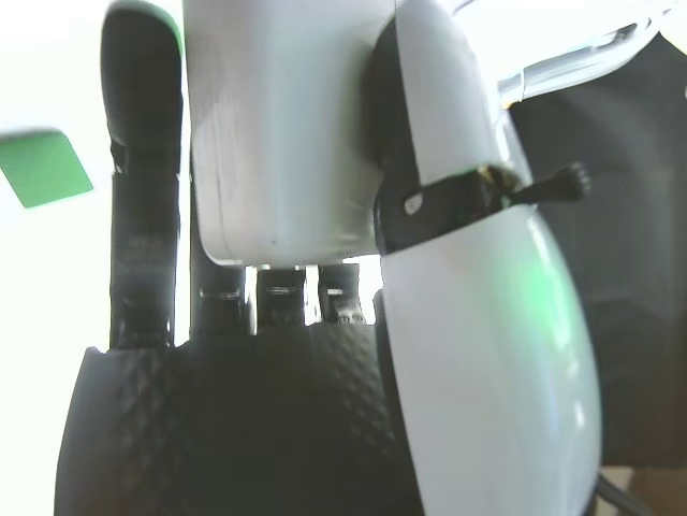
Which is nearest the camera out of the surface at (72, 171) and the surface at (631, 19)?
surface at (72, 171)
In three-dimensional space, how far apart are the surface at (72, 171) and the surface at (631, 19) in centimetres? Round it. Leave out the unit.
37
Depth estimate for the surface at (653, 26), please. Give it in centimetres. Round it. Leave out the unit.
24
